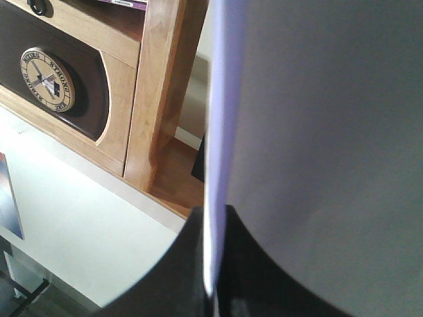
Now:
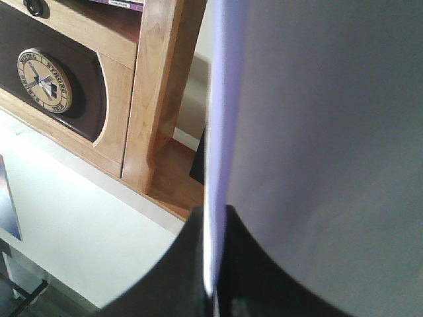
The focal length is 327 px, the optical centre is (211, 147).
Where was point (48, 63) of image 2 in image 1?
[51, 61]
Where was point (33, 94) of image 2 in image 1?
[36, 92]
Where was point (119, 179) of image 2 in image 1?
[121, 178]
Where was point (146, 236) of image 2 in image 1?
[148, 234]
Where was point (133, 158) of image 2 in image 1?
[135, 157]
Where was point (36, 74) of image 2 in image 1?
[39, 73]
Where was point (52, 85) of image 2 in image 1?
[55, 84]
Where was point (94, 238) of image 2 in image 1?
[96, 237]
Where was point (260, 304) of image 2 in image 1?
on the gripper
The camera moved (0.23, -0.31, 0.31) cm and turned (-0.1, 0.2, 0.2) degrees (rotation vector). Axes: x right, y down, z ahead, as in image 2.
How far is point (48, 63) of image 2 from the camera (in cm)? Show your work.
Same point in image 1: (51, 61)
Lens distortion: small
With the camera's turn undone = (51, 61) rotated by (0.1, -0.2, -0.2) degrees = (49, 61)
Disparity in y = 61 - 63 = -2 px, too small to triangulate
Estimated depth ≈ 70.9 cm
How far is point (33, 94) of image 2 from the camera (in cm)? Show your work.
Same point in image 1: (36, 92)
Lens distortion: small
With the camera's turn undone = (36, 92) rotated by (0.1, -0.2, -0.2) degrees = (34, 92)
Disparity in y = 92 - 94 = -2 px, too small to triangulate
Estimated depth ≈ 79.6 cm
